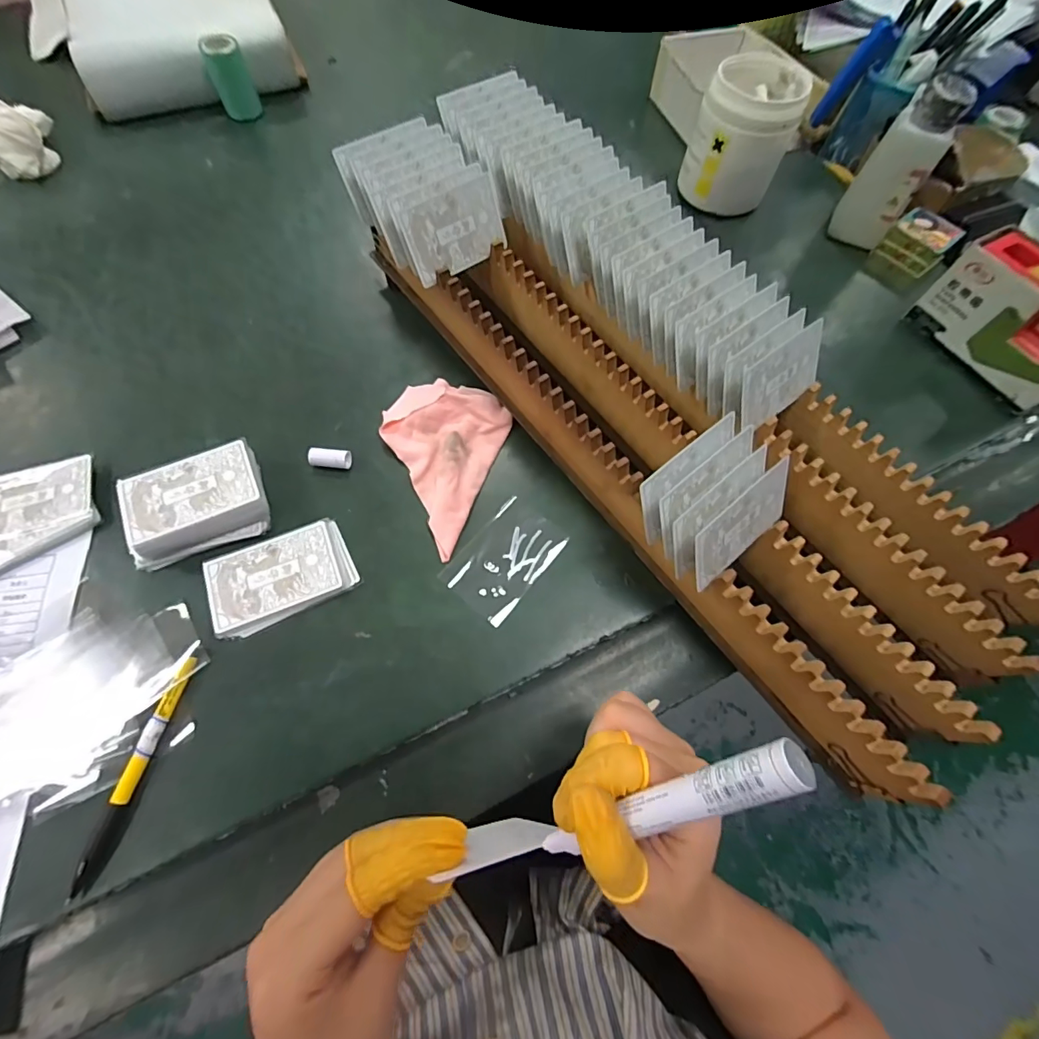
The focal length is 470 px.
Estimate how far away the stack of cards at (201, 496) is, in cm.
33.6
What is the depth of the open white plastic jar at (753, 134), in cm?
48.1
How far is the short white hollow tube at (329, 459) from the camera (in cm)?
36.6
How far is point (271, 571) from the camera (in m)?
0.327
